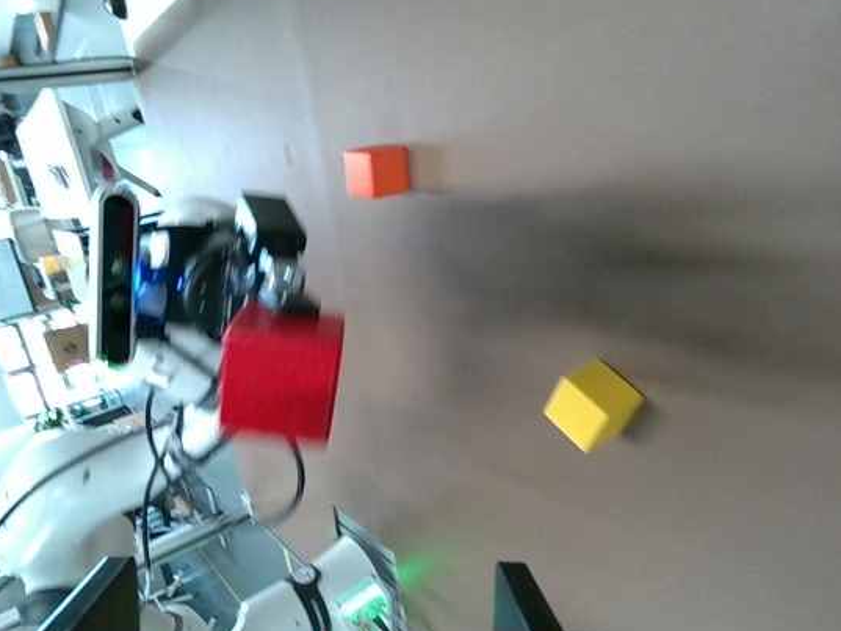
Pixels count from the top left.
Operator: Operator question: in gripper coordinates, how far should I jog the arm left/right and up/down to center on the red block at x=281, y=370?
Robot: left 3.3 cm, up 2.9 cm
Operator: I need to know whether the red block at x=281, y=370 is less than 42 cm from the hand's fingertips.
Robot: yes
